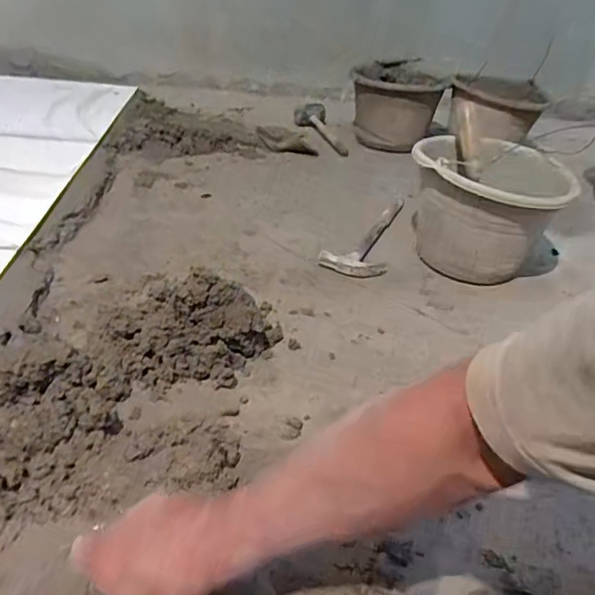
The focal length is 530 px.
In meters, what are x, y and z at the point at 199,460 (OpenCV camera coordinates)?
(-0.101, 0.168, 0.542)

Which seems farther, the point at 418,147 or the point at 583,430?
the point at 418,147

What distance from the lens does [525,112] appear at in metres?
1.423

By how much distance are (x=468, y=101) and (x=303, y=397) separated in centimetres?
110.6

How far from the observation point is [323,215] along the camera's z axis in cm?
116.8

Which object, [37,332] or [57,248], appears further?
[57,248]

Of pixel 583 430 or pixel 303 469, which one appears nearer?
pixel 583 430

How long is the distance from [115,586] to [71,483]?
0.579ft

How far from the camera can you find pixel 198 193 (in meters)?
1.196

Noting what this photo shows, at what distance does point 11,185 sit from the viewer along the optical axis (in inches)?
40.82

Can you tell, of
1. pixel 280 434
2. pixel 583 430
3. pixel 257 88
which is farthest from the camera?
pixel 257 88

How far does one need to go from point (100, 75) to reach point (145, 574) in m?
1.966

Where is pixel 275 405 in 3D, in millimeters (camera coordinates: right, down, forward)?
(-28, 140, 676)

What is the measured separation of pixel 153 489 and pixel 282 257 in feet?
1.773

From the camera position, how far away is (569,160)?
1554 millimetres

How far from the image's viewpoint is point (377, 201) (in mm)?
1212

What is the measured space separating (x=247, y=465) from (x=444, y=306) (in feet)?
1.518

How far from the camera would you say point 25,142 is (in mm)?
1191

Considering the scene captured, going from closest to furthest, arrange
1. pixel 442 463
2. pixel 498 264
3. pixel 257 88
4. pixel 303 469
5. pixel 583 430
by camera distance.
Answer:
pixel 583 430 < pixel 442 463 < pixel 303 469 < pixel 498 264 < pixel 257 88

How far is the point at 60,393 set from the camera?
0.623 metres

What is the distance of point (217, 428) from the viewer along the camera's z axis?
63.2 centimetres

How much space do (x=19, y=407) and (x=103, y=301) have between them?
27.1 centimetres

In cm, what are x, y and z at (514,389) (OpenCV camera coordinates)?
(10.9, 4.7, 26.5)
